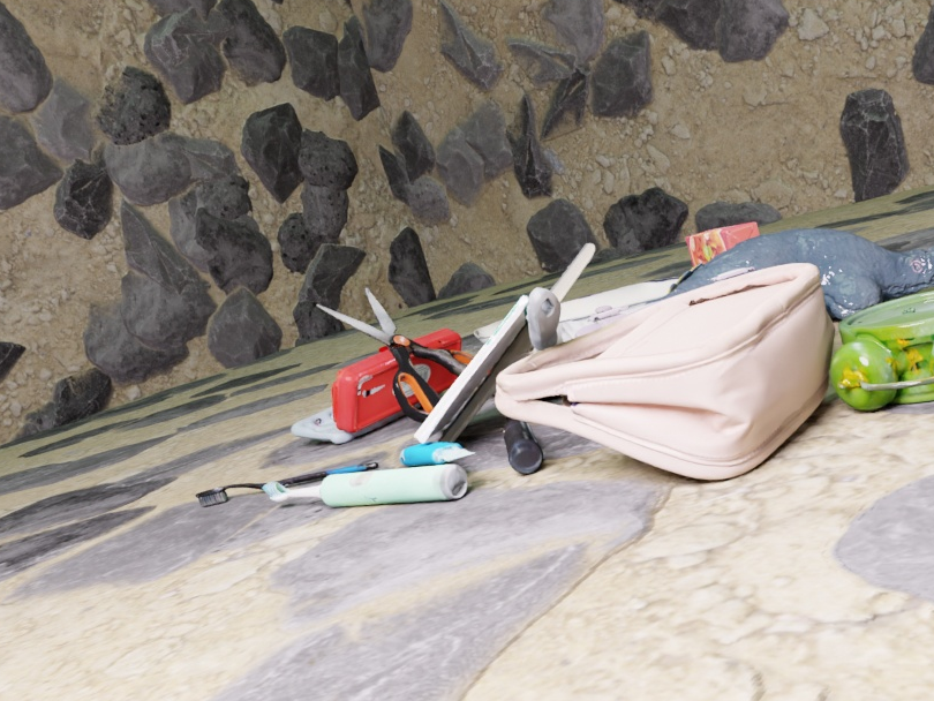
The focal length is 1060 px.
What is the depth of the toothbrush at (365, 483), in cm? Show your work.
Opposite edges: (267, 496), (468, 481)
Real size parallel to the image plane ≈ 15.8 cm
Size in pixels = sqrt((468 - 267)^2 + (496 - 481)^2) = 202 px
Distance from the camera = focal length * real size / size in pixels = 1060 * 15.8 / 202 = 82.9 cm
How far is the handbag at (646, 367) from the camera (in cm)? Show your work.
Opposite edges: (498, 410), (825, 305)
Real size parallel to the image plane ≈ 24.0 cm
Size in pixels = sqrt((825 - 498)^2 + (410 - 305)^2) = 343 px
Distance from the camera = focal length * real size / size in pixels = 1060 * 24.0 / 343 = 74.2 cm
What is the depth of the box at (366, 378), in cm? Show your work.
Opposite edges: (291, 433), (463, 343)
Real size parallel to the image plane ≈ 22.4 cm
Size in pixels = sqrt((463 - 291)^2 + (433 - 343)^2) = 194 px
Distance from the camera = focal length * real size / size in pixels = 1060 * 22.4 / 194 = 122.4 cm
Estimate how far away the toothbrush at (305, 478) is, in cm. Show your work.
Opposite edges: (198, 500), (373, 461)
Real size parallel to the image plane ≈ 16.8 cm
Size in pixels = sqrt((373 - 198)^2 + (500 - 461)^2) = 179 px
Distance from the camera = focal length * real size / size in pixels = 1060 * 16.8 / 179 = 99.5 cm
